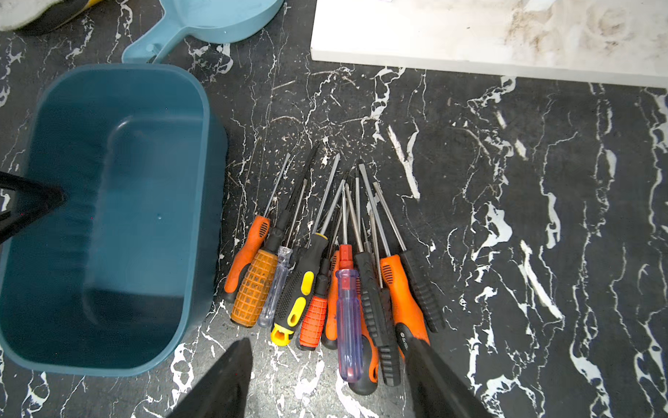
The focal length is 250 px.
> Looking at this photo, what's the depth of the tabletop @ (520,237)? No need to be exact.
0.25 metres
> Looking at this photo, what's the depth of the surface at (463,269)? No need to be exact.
0.25 metres
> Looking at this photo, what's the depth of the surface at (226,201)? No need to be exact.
0.27 metres
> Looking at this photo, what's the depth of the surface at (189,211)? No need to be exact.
0.27 metres
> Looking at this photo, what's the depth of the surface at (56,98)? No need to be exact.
0.22 metres
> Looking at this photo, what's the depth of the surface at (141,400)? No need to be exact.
0.25 metres
